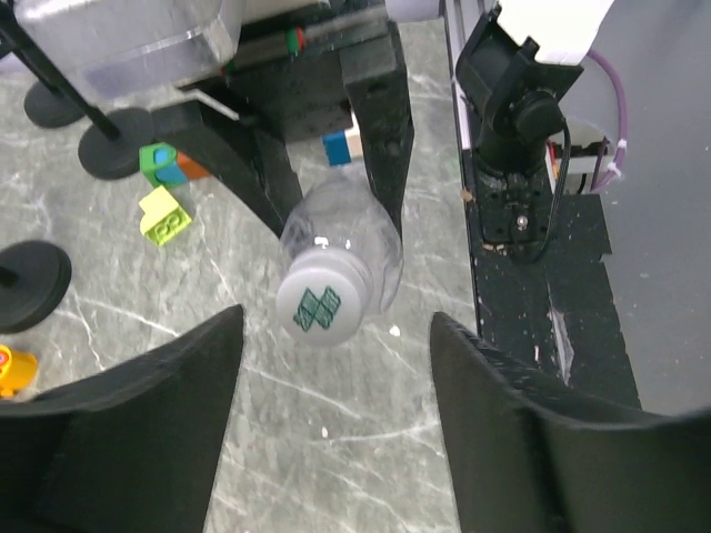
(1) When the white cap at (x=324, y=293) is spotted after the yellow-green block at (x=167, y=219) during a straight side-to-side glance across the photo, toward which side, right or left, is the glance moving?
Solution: right
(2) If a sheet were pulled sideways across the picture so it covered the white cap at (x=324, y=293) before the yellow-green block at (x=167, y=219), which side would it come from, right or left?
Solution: right
